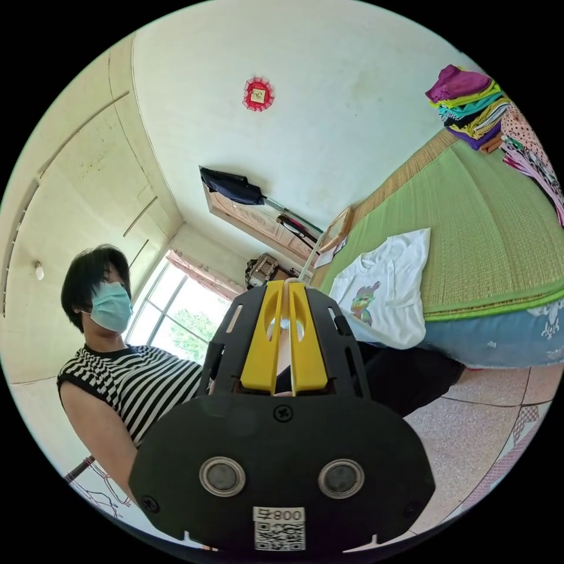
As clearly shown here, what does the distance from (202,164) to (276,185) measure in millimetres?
1158

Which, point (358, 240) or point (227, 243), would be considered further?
point (227, 243)

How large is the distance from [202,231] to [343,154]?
12.720 ft

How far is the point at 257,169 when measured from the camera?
1546mm

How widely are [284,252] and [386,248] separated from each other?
2471 mm

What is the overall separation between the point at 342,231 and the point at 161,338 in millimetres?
4904

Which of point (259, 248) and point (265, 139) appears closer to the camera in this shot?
point (265, 139)

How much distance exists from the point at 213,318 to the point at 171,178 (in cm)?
327.7

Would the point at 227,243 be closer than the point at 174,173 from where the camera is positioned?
No

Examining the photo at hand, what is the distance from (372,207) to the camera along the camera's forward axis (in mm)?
1077

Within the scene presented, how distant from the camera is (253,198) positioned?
5.903 ft

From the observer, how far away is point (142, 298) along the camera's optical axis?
11.661 feet

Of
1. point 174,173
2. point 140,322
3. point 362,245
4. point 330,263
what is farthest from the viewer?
point 140,322

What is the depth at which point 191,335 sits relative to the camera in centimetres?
378.2

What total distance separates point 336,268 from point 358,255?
266 millimetres

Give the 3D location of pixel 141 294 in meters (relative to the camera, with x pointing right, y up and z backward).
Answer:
(-3.870, -0.190, -3.445)

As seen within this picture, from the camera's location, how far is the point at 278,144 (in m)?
1.174

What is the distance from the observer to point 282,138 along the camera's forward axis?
1099mm

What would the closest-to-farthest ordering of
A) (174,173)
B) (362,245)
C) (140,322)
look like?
1. (362,245)
2. (174,173)
3. (140,322)

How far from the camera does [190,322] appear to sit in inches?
150.48

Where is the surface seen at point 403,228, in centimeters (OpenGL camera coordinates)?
(56.5, 27.7, -62.6)

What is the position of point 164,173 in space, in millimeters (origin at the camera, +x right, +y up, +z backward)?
(-2257, 2137, -2158)

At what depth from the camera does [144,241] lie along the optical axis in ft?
9.289
